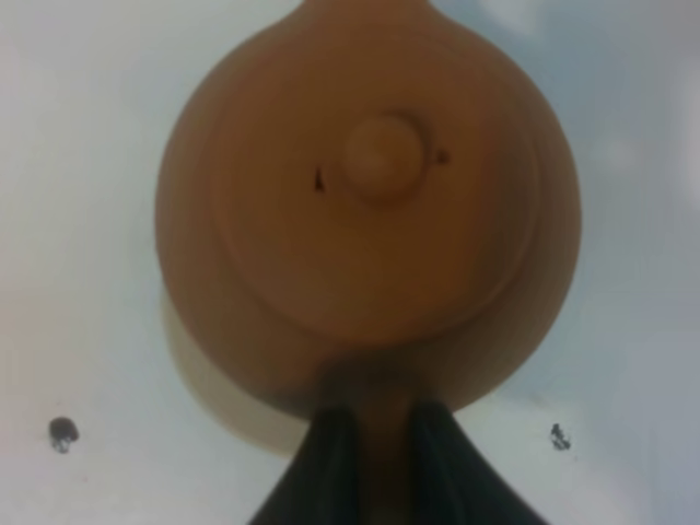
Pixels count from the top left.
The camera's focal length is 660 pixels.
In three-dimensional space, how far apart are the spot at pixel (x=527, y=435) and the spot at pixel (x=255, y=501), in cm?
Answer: 9.0 centimetres
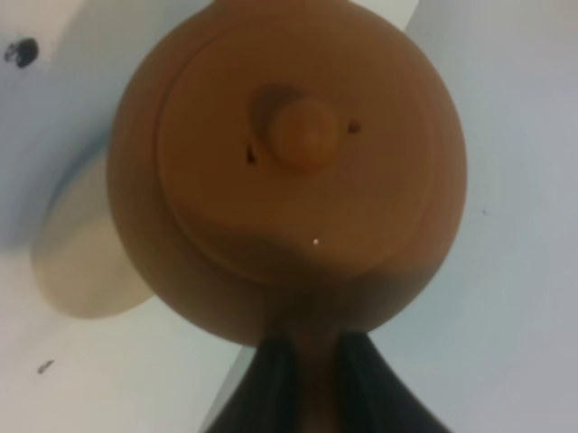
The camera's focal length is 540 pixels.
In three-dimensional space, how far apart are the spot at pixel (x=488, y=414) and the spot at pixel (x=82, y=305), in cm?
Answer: 31.0 centimetres
